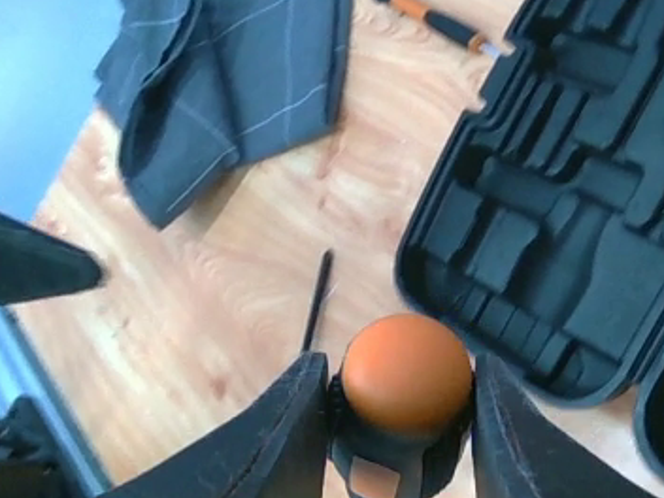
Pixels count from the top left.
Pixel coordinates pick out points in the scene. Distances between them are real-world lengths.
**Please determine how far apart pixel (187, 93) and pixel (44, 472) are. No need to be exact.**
The distance of pixel (187, 93) from pixel (44, 472) is about 30 centimetres.

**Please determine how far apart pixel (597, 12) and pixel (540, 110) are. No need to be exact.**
The distance of pixel (597, 12) from pixel (540, 110) is about 6 centimetres.

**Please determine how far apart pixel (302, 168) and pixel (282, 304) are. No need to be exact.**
The distance of pixel (302, 168) from pixel (282, 304) is about 9 centimetres.

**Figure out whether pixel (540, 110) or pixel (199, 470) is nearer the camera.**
In the comparison between pixel (199, 470) and pixel (540, 110), the closer to the camera is pixel (199, 470).

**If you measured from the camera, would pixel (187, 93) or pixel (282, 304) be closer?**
Comparing pixel (187, 93) and pixel (282, 304), the smaller distance from the camera belongs to pixel (282, 304).

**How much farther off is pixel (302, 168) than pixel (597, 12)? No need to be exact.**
With pixel (597, 12) set to zero depth, pixel (302, 168) sits at 15 centimetres.

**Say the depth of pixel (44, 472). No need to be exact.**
Seen from the camera, pixel (44, 472) lies at a depth of 57 centimetres.

